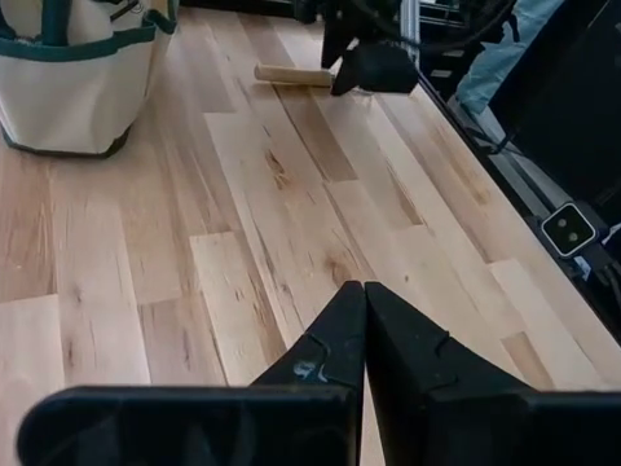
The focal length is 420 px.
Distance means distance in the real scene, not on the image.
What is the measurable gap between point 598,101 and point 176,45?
6.940 feet

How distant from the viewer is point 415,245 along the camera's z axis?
39.1 cm

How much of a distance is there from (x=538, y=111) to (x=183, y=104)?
226.1 cm

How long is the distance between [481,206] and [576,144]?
200.9 centimetres

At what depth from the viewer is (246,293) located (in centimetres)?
31.0

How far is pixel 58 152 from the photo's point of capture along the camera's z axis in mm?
331

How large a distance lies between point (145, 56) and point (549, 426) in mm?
337

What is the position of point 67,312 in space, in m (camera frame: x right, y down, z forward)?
(-0.151, 0.050, 0.266)

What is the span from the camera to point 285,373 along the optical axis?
0.206 feet

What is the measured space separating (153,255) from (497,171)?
415 mm

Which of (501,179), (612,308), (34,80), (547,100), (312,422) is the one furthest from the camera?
(547,100)

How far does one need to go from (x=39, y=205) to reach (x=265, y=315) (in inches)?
7.09

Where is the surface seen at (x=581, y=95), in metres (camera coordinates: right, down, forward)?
(1.309, -0.665, 1.960)

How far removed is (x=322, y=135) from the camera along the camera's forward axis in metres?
0.45

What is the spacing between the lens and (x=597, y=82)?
188.3cm

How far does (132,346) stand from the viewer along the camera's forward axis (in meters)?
0.26

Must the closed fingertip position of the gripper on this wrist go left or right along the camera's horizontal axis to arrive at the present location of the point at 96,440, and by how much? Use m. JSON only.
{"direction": "left", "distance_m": 0.033}

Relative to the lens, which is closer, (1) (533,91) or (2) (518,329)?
(2) (518,329)

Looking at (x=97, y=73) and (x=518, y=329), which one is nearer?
(x=97, y=73)

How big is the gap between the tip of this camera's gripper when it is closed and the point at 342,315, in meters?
0.03

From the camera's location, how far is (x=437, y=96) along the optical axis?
0.59 meters

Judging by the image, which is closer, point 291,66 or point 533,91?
point 291,66

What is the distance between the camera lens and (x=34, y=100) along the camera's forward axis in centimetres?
28.2

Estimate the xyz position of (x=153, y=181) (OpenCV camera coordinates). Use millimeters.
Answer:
(-128, -42, 348)

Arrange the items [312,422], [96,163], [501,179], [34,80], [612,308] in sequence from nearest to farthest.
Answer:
[312,422], [34,80], [96,163], [612,308], [501,179]

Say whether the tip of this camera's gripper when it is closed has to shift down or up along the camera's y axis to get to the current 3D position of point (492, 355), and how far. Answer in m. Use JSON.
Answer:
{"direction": "down", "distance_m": 0.081}

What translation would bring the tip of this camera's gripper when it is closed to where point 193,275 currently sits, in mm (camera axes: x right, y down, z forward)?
(-99, 10, 197)
